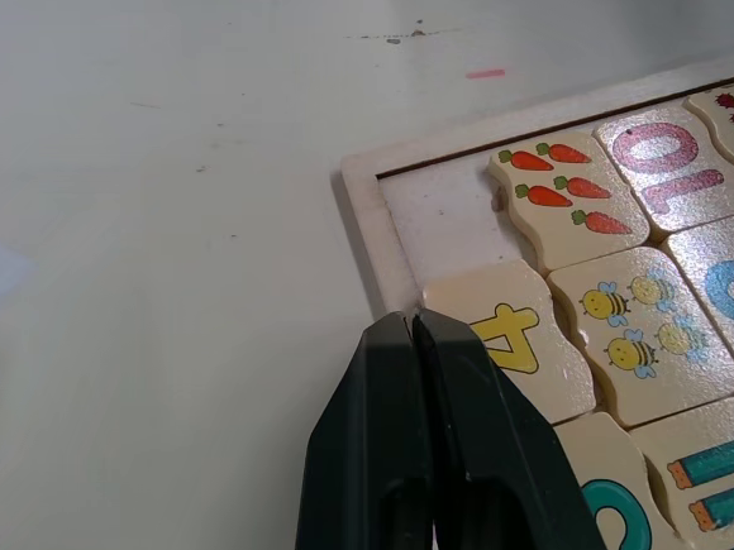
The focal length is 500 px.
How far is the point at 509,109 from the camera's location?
0.473 feet

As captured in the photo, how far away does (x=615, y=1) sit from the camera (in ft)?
0.531

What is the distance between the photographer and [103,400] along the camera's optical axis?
0.113 m

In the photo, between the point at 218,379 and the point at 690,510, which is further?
the point at 218,379

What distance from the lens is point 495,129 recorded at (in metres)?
0.139

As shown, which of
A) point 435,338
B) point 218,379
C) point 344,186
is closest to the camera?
point 435,338

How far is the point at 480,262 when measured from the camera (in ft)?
0.396

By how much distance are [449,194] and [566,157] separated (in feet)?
0.103

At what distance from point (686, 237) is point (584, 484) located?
0.207 feet

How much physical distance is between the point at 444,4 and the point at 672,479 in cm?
15.3

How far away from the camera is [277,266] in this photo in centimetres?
12.6

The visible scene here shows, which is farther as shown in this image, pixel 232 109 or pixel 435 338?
pixel 232 109

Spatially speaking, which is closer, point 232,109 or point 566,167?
point 566,167

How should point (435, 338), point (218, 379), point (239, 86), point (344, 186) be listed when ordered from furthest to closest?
point (239, 86) > point (344, 186) > point (218, 379) > point (435, 338)

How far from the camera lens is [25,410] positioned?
11.3 cm

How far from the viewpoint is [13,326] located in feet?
0.404

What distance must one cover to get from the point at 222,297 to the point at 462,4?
0.126 meters

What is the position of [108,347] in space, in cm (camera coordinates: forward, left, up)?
(11.9, 6.2, -1.7)

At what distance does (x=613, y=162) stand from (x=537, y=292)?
44 mm

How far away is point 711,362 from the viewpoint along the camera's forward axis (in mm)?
103

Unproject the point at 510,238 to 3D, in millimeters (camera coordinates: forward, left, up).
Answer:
(123, -35, 9)

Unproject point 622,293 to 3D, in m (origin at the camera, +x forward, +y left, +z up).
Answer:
(0.111, -0.057, -0.004)

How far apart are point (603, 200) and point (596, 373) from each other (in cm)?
4.4
